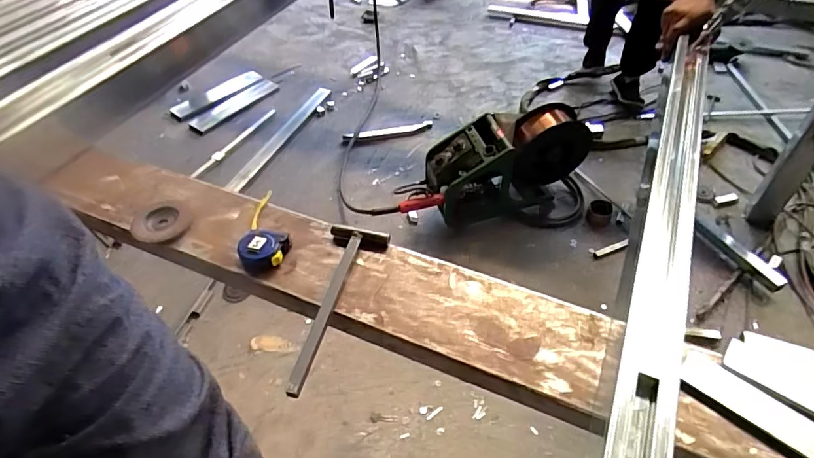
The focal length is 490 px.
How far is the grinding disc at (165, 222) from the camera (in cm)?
81.6
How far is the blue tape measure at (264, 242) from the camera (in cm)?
79.0
